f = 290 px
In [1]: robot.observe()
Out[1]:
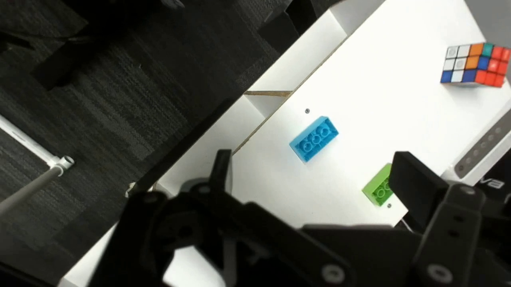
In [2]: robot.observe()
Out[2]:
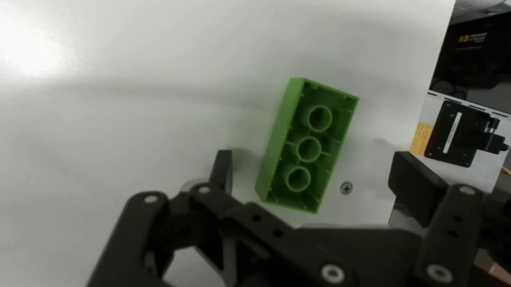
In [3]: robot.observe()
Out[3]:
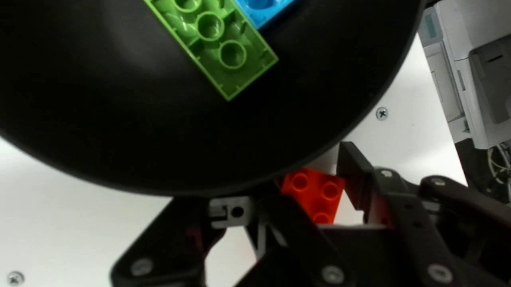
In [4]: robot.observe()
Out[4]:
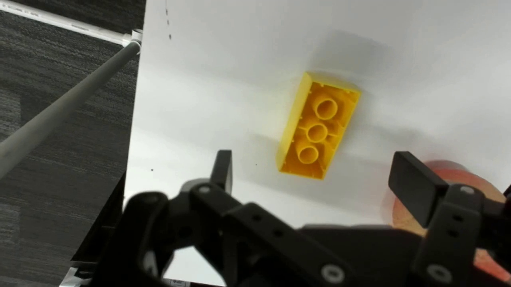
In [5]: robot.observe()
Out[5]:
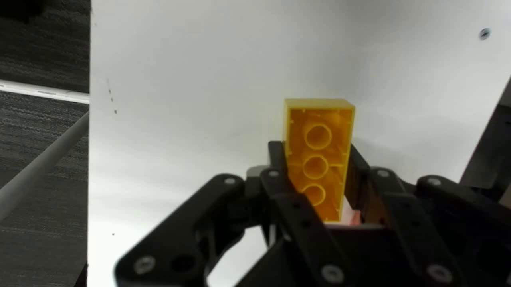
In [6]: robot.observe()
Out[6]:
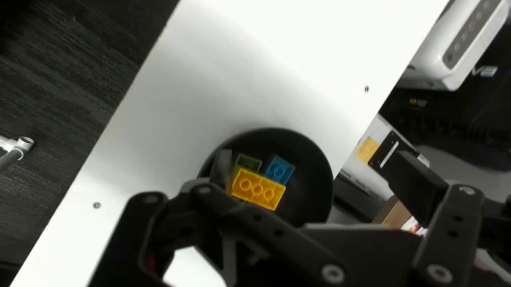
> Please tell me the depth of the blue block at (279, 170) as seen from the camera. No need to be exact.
37cm.
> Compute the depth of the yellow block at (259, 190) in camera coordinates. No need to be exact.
34cm.
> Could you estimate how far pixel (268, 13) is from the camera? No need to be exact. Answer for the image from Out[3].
14cm.
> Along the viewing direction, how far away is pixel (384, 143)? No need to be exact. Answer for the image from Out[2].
18cm.
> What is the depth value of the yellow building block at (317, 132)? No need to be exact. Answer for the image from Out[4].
19cm.
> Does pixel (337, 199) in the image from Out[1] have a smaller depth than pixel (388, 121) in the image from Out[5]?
No.
